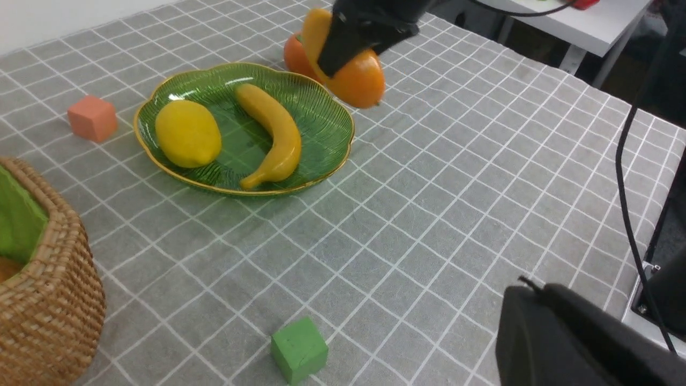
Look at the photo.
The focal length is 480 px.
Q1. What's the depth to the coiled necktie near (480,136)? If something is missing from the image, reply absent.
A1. absent

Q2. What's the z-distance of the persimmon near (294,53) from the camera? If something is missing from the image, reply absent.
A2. 0.666 meters, roughly.

